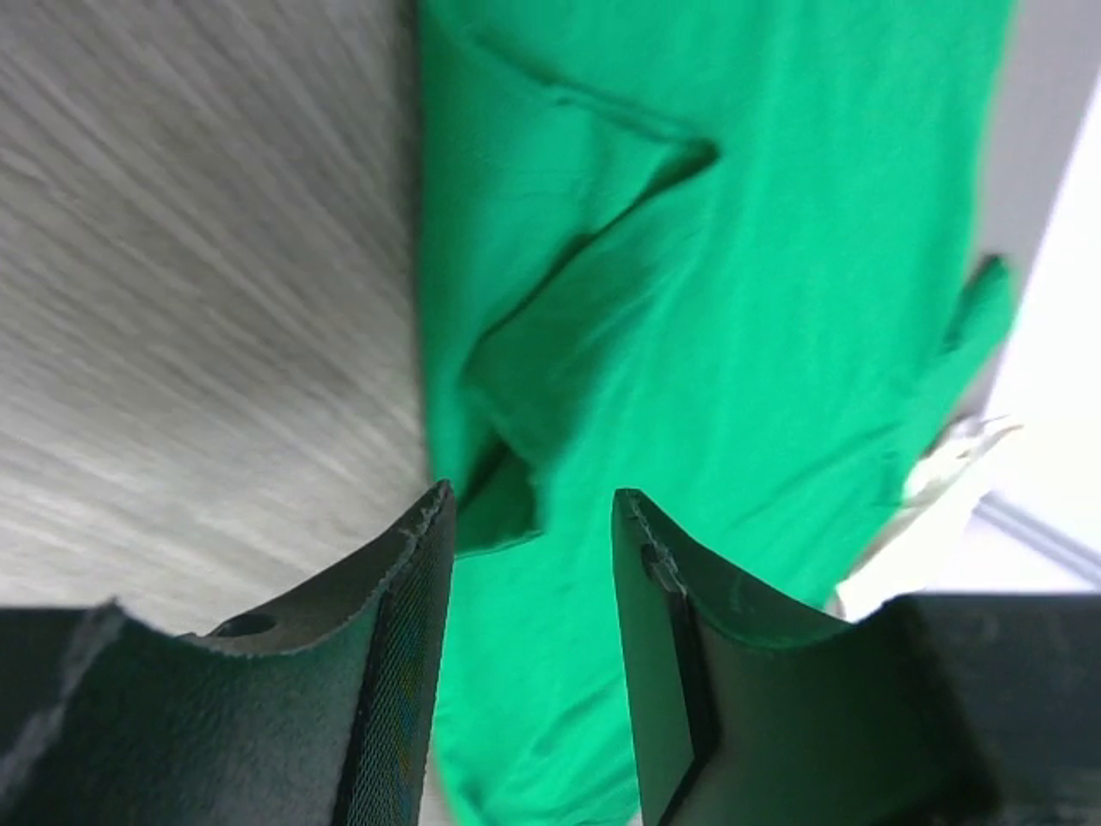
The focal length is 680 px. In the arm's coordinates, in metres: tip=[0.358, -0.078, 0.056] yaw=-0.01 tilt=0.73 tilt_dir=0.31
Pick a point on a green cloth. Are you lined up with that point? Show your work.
Green cloth: pixel (701, 205)
Where the gripper would land, going straight down: (434, 413)
Gap right in the picture ≈ 0.083 m
Gap up in the picture ≈ 0.038 m
Picture right, in the arm's axes = (cos(yaw), sin(yaw)) = (cos(-0.01), sin(-0.01)) = (1.000, -0.010)
Picture up, in the arm's axes = (-sin(yaw), cos(yaw)) = (0.010, 1.000)
Move = gap right · picture right + gap up · picture up = 0.083 · (1.000, -0.010) + 0.038 · (0.010, 1.000) = (0.083, 0.037) m
New position = tip + move = (0.358, -0.078) + (0.083, 0.037) = (0.441, -0.041) m
Length of the move = √(0.083² + 0.037²) = 0.091 m
Lined up (within 0.02 m)? 0.091 ≥ 0.02, so no
